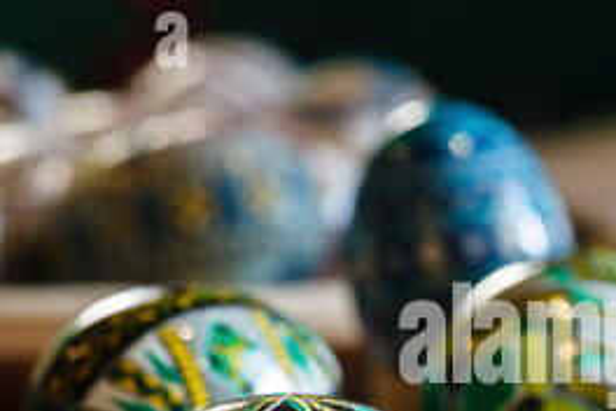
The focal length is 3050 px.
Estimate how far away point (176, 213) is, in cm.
69.3
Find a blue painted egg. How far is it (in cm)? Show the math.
Position in the image: (187, 218)
Edges: (33, 239), (318, 199)
Apparent span = sqrt((318 - 33)^2 + (239 - 199)^2) = 288 px
True span ≈ 6.6 cm
Distance from the camera = focal length * true span / apparent span = 3050 * 6.6 / 288 = 69.9 cm
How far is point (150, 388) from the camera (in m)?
0.504
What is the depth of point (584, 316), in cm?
54.0
